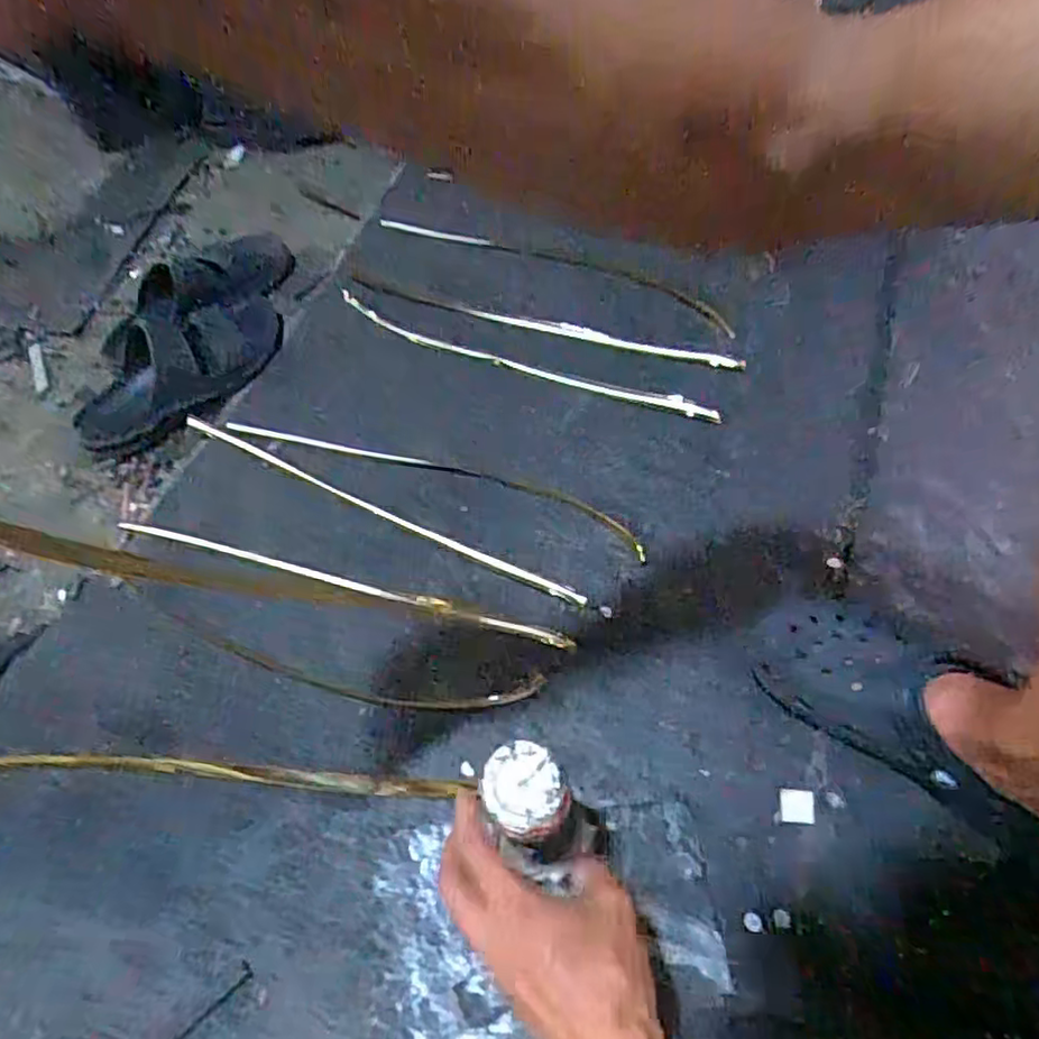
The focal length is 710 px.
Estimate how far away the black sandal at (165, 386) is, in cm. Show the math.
Edge pixels: (74, 427), (274, 307)
True span ≈ 28.0 cm
Span in the image = √((274 - 74)² + (427 - 307)²) = 233 px
Depth = focal length × true span / span in the image = 710 × 28.0 / 233 = 85.3 cm
